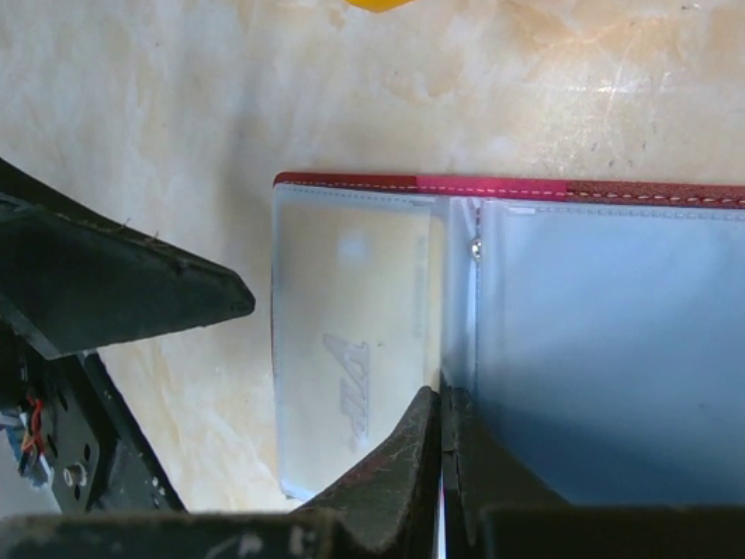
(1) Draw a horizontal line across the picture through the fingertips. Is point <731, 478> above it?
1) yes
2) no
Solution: 2
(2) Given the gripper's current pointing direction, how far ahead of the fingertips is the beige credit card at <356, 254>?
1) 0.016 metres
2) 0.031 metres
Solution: 2
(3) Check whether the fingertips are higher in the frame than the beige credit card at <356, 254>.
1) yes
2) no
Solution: 2
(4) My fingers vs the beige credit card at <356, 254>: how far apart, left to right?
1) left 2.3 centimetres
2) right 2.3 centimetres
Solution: 1
